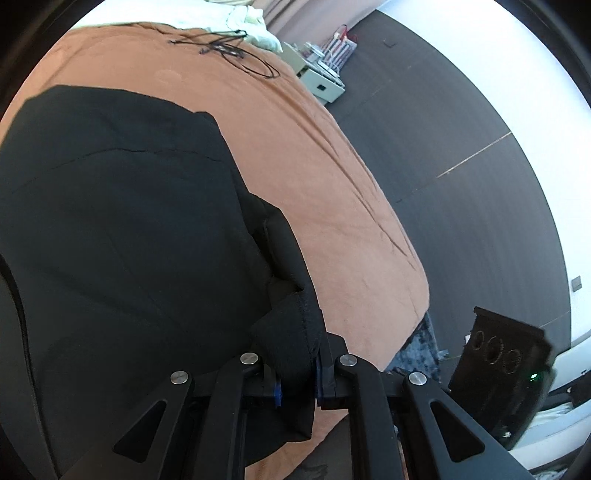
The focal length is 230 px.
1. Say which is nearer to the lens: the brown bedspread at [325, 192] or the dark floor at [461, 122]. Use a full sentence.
Between the dark floor at [461, 122] and the brown bedspread at [325, 192], the nearer to the camera turns out to be the brown bedspread.
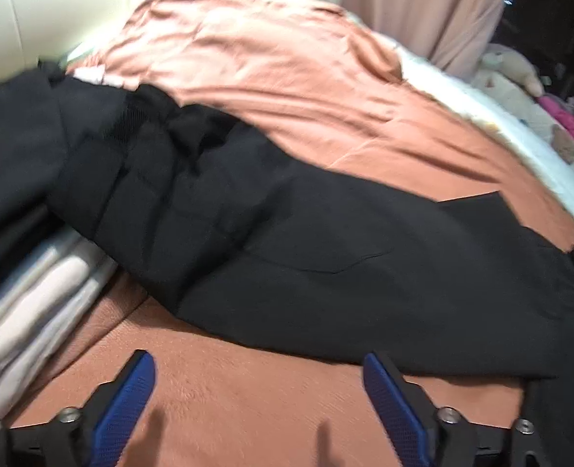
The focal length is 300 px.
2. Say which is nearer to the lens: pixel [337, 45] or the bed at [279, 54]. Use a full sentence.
Between the bed at [279, 54] and pixel [337, 45], the nearer to the camera turns out to be the bed at [279, 54].
